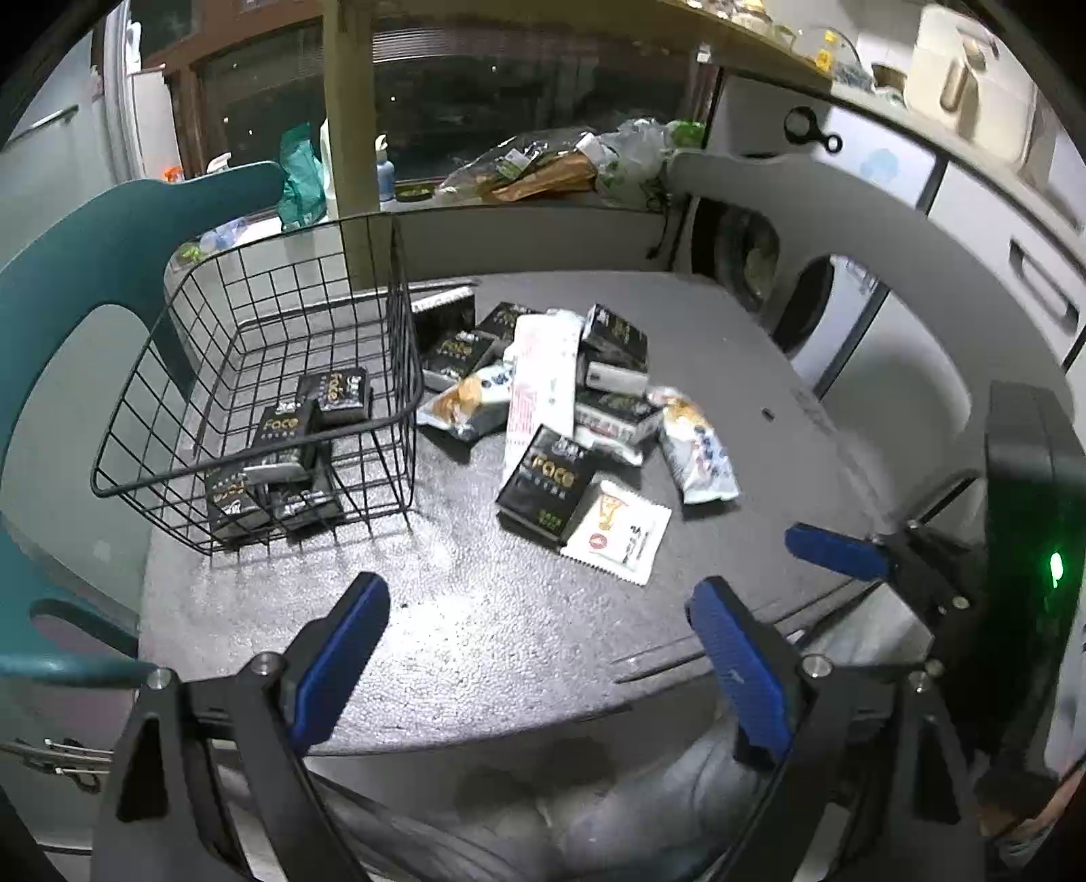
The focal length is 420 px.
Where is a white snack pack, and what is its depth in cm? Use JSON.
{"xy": [616, 537], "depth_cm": 27.4}
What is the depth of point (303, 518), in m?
0.247
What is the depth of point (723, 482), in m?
0.294
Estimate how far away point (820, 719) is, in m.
0.051
